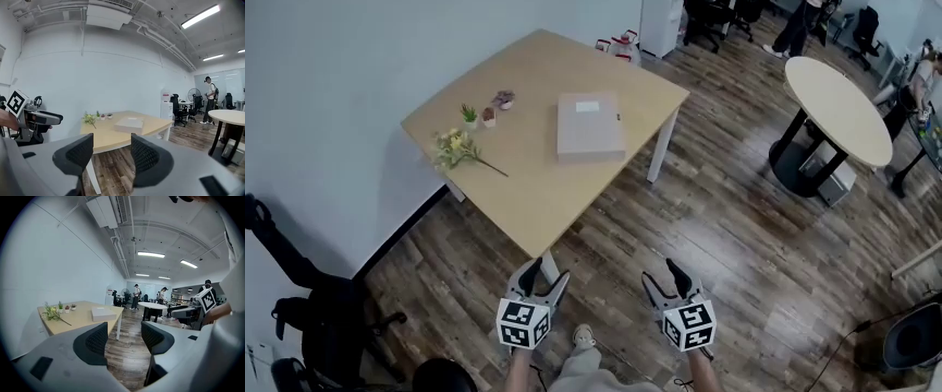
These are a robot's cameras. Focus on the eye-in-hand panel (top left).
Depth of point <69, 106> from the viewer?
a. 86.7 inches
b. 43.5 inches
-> b
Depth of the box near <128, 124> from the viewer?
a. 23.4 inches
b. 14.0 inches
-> a
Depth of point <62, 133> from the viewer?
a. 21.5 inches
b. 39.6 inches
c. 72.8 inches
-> b
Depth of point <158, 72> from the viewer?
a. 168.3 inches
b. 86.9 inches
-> b
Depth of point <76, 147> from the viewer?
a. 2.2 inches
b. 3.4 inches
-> a
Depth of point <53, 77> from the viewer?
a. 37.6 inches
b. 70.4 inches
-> a
